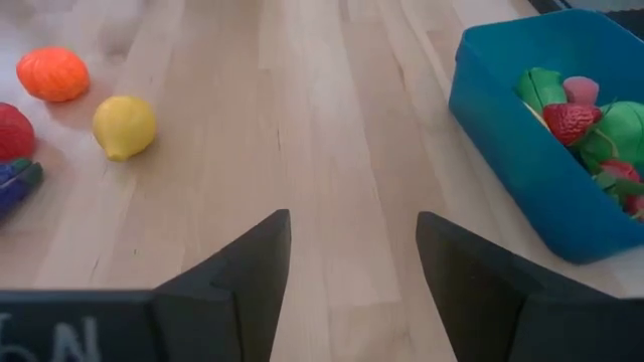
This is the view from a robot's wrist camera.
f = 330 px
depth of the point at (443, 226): 0.093m
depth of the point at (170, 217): 0.240m
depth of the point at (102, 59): 0.350m
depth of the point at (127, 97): 0.260m
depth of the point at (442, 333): 0.195m
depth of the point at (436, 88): 0.319m
